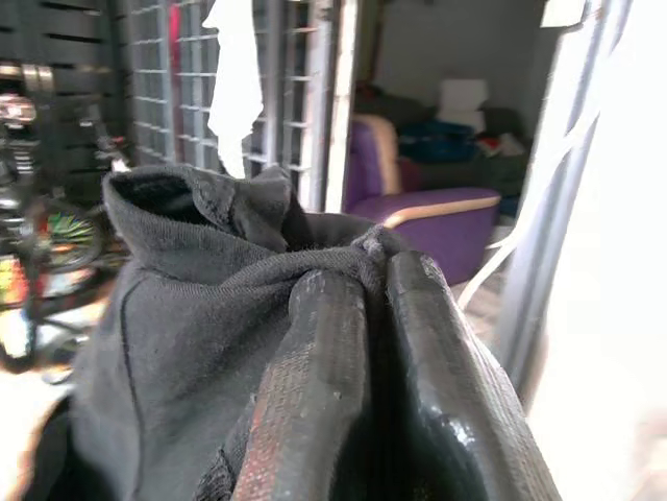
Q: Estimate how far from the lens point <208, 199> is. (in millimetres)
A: I'd say 109 mm.
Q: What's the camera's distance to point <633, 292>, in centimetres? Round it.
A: About 64 cm.
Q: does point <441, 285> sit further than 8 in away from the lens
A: nope
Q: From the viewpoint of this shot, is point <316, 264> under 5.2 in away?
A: yep
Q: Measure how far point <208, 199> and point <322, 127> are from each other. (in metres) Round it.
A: approx 1.14 m
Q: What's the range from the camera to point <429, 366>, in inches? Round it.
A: About 2 in from the camera.
